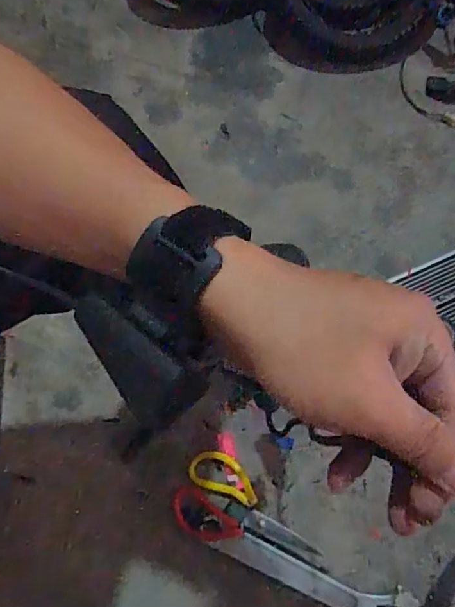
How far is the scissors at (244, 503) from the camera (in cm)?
64.7
